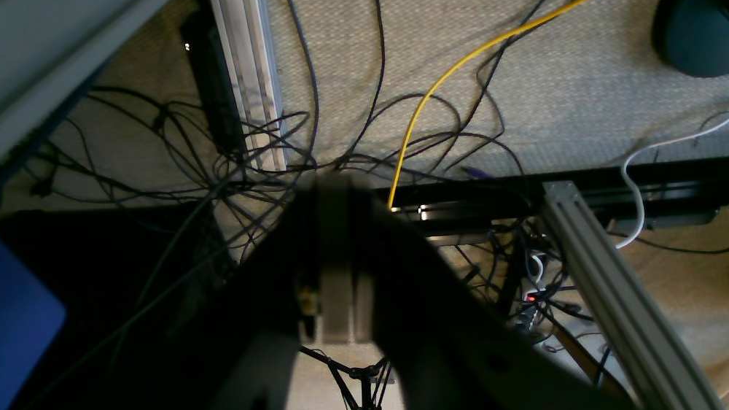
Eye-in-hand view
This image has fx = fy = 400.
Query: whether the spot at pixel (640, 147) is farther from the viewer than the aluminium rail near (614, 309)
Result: Yes
